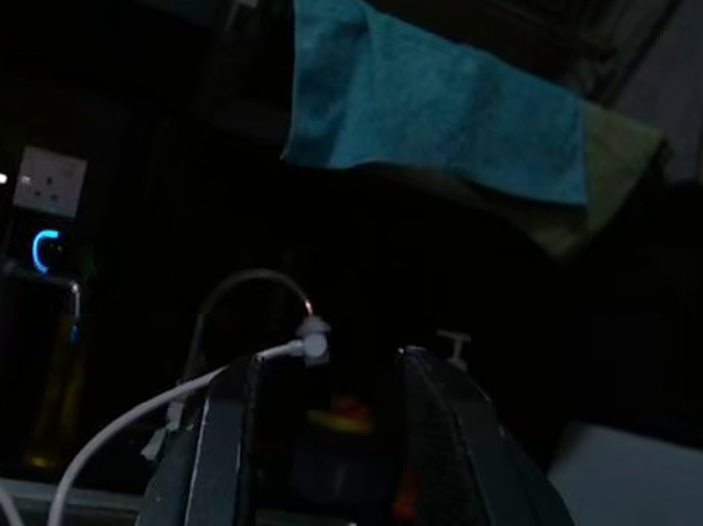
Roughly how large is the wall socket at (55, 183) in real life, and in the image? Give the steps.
Physical size ≈ 7.7 cm
Endpoints: (19, 175), (81, 189)
Apparent size = √((81 − 19)² + (189 − 175)²) = 64 px
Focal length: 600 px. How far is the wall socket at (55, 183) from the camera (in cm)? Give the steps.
Distance = focal length × physical size ÷ apparent size = 600 × 7.7 ÷ 64 = 72.2 cm
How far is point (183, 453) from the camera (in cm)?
8.0
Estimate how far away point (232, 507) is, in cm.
7.0
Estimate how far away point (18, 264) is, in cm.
63.7
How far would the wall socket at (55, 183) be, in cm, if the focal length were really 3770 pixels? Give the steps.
Distance = focal length × physical size ÷ apparent size = 3770 × 7.7 ÷ 64 = 453.6 cm
